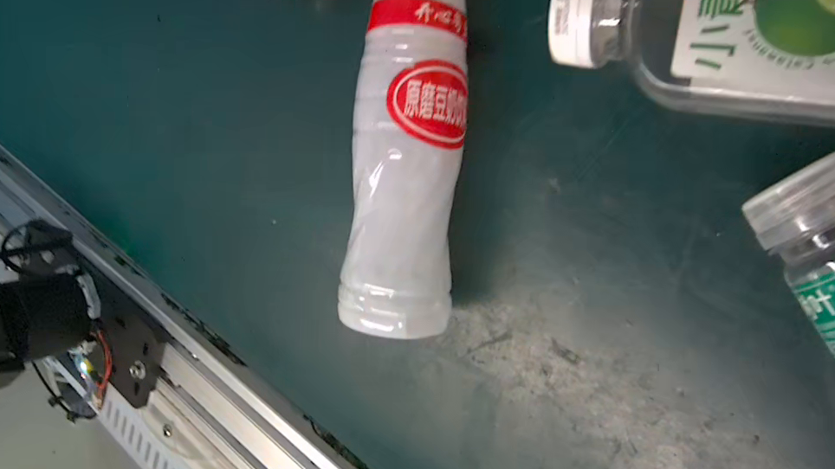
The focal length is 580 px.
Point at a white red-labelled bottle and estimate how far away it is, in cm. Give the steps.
Pixel: (411, 86)
Opposite edges: (356, 97), (466, 106)
Span in pixels = √((466 − 356)² + (106 − 97)²) = 110 px
Physical span ≈ 5.2 cm
Depth = focal length × physical span ÷ span in pixels = 580 × 5.2 ÷ 110 = 27.4 cm
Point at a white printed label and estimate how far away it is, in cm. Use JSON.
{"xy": [798, 31], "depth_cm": 18.9}
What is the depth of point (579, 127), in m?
0.271
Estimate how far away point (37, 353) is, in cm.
44.3
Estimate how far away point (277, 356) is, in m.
0.390
